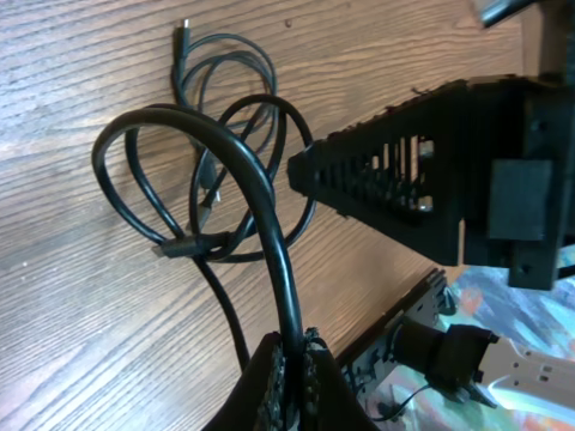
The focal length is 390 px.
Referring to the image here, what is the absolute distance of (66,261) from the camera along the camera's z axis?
30.1cm

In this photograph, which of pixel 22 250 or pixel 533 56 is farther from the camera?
pixel 533 56

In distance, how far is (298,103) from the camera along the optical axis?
42.3 centimetres

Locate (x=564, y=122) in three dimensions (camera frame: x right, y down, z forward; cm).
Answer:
(8.1, -2.7, 11.0)

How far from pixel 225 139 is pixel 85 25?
10.33 inches

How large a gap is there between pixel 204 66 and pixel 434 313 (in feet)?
1.65

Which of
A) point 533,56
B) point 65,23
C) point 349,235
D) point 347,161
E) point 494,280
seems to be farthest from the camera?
point 494,280

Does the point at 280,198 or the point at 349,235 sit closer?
the point at 280,198

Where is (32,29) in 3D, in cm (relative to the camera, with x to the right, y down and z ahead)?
(-17.5, -12.8, 27.0)

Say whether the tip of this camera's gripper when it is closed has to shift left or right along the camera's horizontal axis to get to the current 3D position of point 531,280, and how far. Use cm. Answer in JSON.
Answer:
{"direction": "right", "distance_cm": 7.9}

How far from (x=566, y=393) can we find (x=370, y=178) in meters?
0.34

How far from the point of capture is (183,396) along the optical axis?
0.38 metres

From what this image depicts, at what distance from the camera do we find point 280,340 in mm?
88

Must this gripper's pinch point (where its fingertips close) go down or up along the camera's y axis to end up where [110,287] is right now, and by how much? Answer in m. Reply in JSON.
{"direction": "down", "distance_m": 0.026}

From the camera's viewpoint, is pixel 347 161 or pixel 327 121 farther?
pixel 327 121

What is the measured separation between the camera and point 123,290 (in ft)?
1.09

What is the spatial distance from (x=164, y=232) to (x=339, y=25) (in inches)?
12.07

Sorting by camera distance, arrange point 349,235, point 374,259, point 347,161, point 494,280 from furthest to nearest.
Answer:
point 494,280
point 374,259
point 349,235
point 347,161

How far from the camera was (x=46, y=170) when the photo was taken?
286 millimetres

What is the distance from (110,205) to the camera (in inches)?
12.45

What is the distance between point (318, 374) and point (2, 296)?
0.963ft

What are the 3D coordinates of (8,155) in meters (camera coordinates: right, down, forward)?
(-0.191, -0.042, 0.271)

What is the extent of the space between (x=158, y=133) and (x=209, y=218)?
3.53 inches

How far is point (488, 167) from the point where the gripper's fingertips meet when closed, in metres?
0.09

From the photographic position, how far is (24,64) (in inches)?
10.63

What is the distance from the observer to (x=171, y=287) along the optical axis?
358 mm

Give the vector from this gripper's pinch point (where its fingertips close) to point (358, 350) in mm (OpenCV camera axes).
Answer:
(94, 147, 423)
